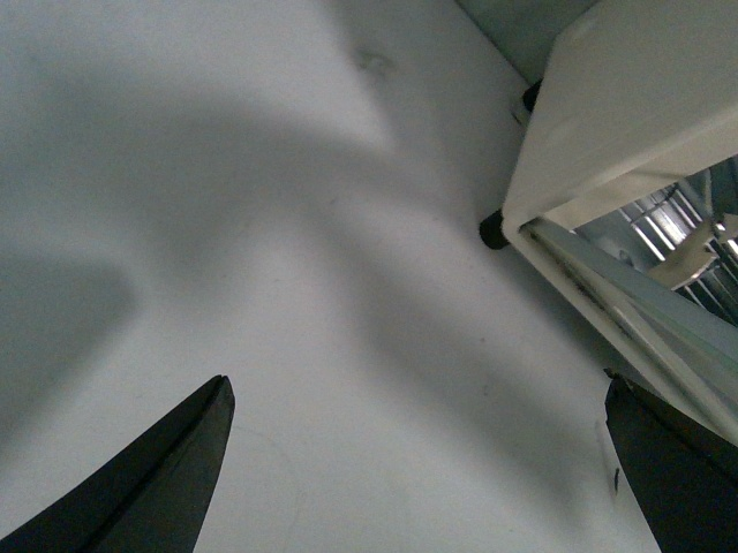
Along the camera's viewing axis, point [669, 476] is 8 cm out.
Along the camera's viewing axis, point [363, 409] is 16 cm out.
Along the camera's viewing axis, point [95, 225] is 13 cm out.
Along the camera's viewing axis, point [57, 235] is 12 cm out.
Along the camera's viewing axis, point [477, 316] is 22 cm out.
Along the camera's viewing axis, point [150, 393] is 12 cm out.
